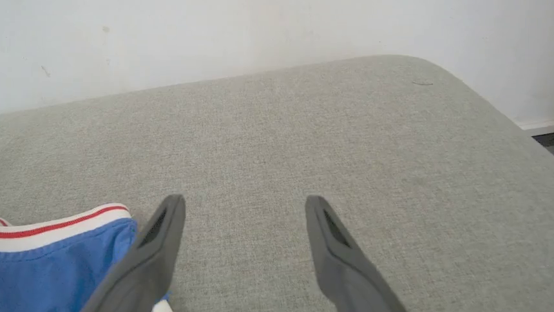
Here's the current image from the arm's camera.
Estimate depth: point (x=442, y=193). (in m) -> Approximately 0.236 m.
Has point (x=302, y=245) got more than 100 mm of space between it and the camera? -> yes
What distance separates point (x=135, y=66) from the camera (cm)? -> It's about 50.8 cm away.
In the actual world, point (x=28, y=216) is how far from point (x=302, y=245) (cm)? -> ~20.7 cm
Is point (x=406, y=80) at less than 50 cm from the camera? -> yes
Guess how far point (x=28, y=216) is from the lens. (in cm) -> The depth is 22.2 cm.
